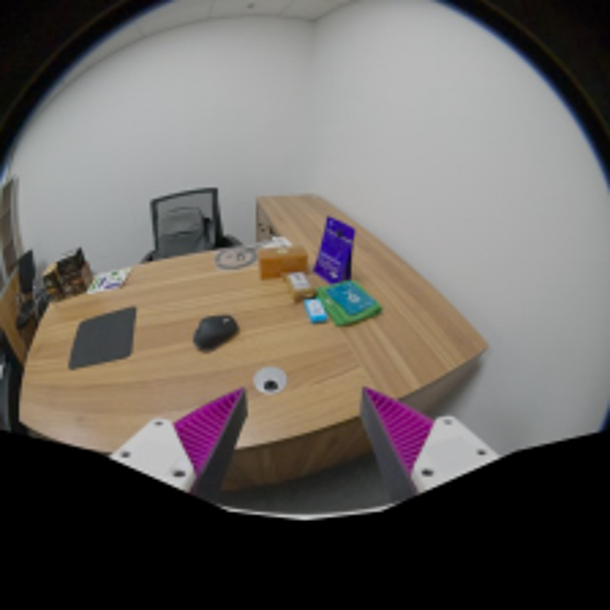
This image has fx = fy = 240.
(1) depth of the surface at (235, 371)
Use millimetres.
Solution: 487 mm
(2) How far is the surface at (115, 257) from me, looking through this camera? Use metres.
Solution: 1.616 m
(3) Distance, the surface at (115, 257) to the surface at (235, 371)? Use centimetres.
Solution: 202.3 cm
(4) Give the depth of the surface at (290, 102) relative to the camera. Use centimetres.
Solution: 139.6 cm
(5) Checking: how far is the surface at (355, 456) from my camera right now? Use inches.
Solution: 38.2 in
